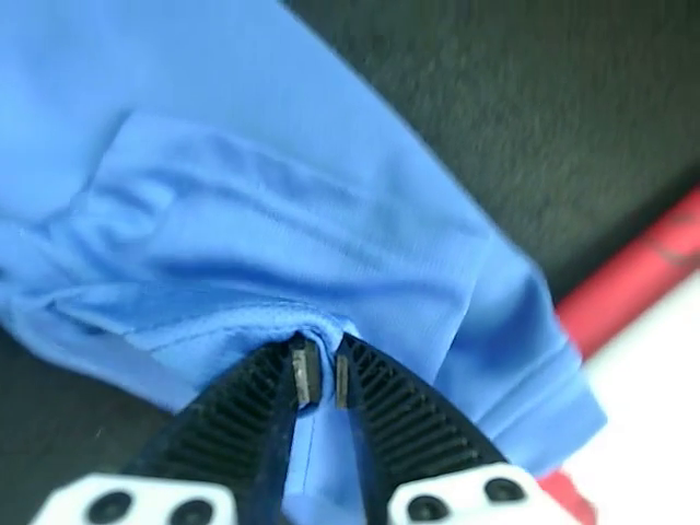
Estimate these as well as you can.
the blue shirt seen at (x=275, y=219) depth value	14.0 centimetres
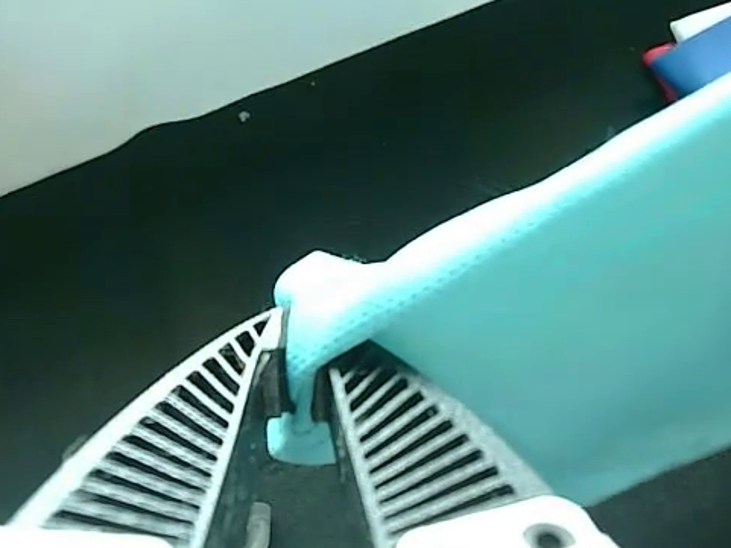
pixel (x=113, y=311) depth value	56.3 centimetres
